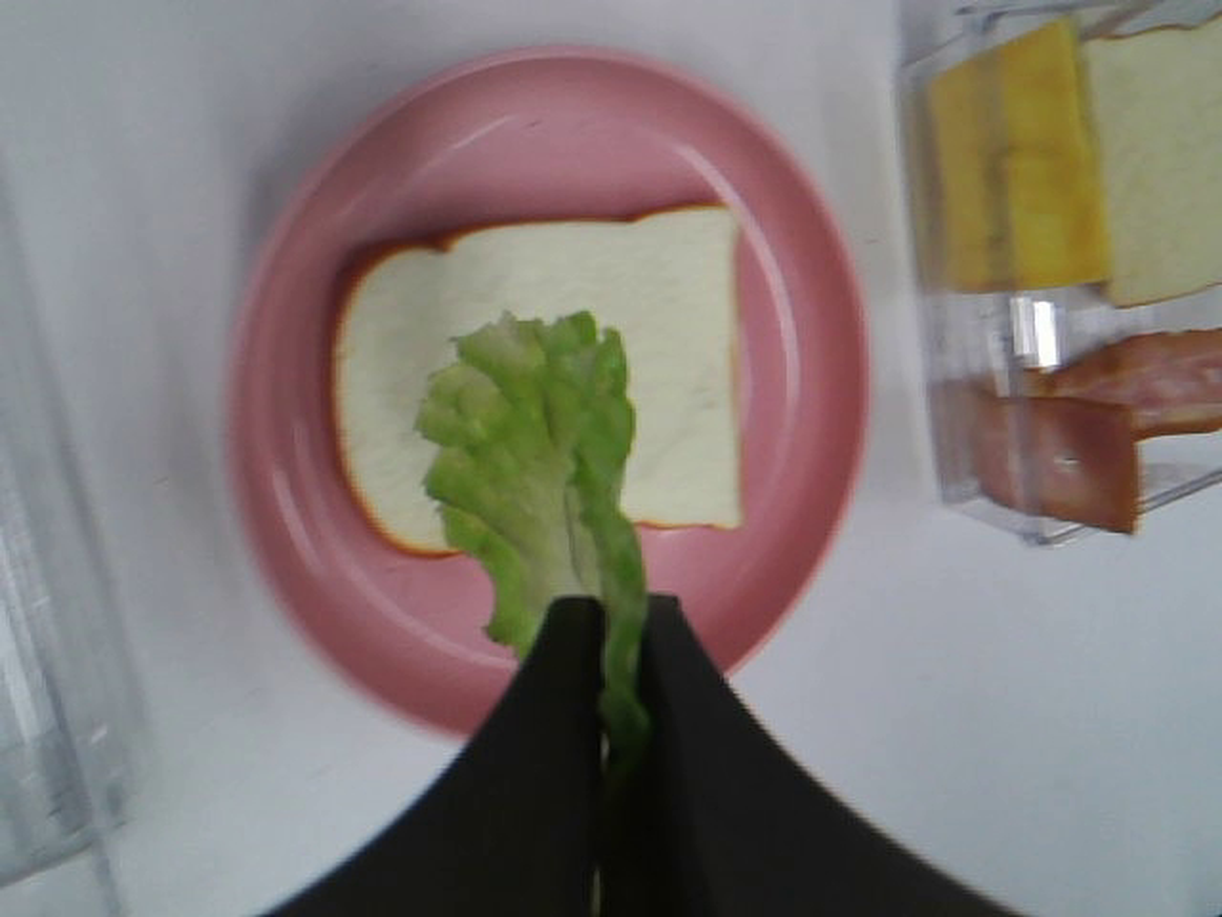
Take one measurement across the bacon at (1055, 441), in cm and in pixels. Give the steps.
Real size ≈ 4.1 cm
Opposite edges: (1050, 515), (1059, 398)
Size in the image = √((1059 - 1050)² + (515 - 398)²) = 117 px
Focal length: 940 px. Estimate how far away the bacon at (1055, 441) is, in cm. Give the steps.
Distance from the camera = focal length × real size / size in the image = 940 × 4.1 / 117 = 32.9 cm
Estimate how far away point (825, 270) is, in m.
0.326
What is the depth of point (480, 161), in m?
0.292
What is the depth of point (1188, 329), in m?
0.405
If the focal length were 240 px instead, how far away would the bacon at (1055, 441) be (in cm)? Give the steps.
Distance from the camera = focal length × real size / size in the image = 240 × 4.1 / 117 = 8.4 cm
